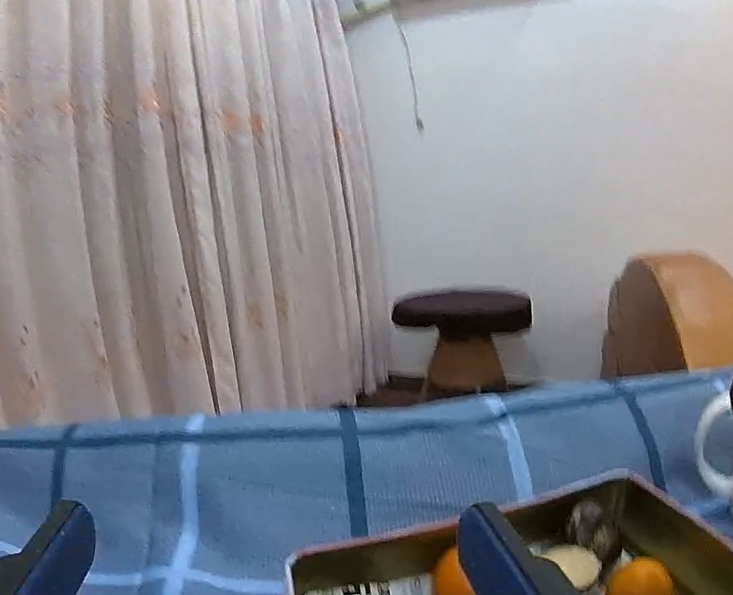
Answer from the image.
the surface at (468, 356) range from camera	2.03 metres
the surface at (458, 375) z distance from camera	2.04 metres
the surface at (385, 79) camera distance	2.49 metres
